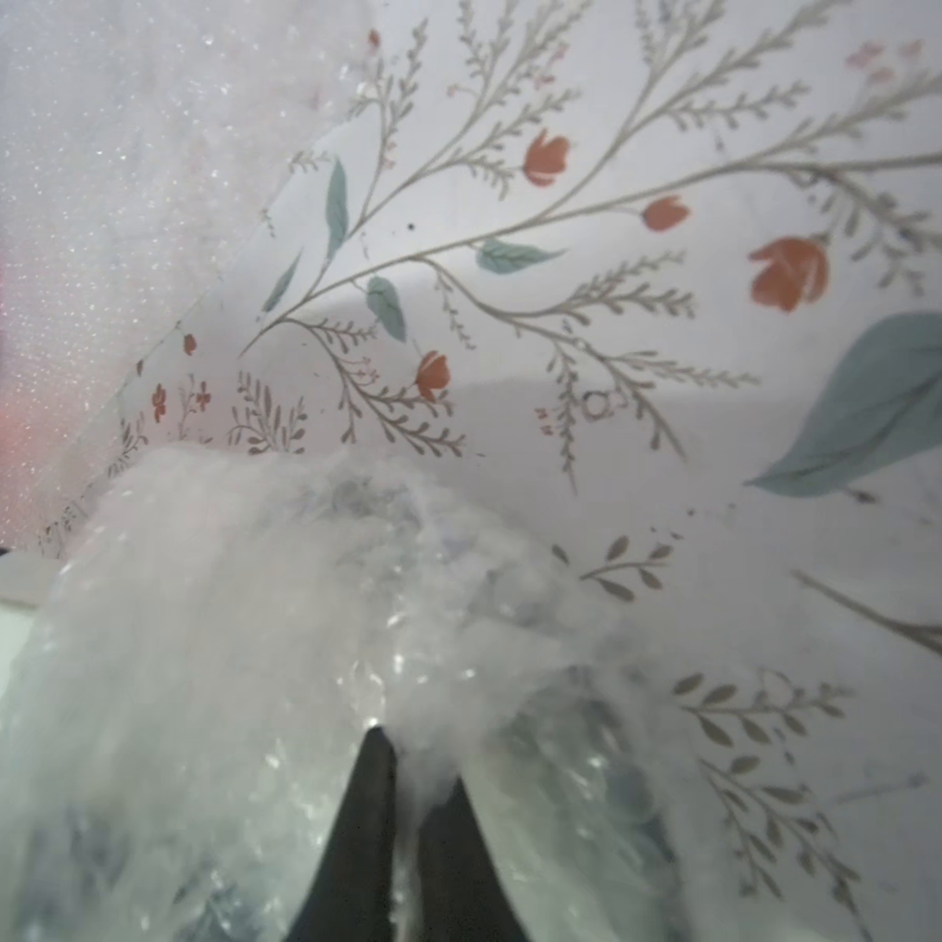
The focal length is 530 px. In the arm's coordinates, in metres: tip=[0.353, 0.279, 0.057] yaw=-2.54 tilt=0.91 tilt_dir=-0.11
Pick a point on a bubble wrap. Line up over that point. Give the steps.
Bubble wrap: at (147, 109)
Going straight down, the gripper lands at: (522, 706)
Gap right in the image: about -0.200 m
Gap up in the image: about 0.227 m
Image right, in the arm's axes = (cos(yaw), sin(yaw)) = (cos(-2.54), sin(-2.54)) = (-0.824, -0.566)
Image up, in the arm's axes = (-sin(yaw), cos(yaw)) = (0.566, -0.824)
Move = gap right * image right + gap up * image up = -0.200 * (-0.824, -0.566) + 0.227 * (0.566, -0.824) = (0.293, -0.074) m
New position = tip + move = (0.353, 0.279) + (0.293, -0.074) = (0.646, 0.205) m
Distance to move = sqrt(0.293^2 + (-0.074)^2) = 0.302 m
Already lined up (within 0.02 m)? 0.302 >= 0.02, so no
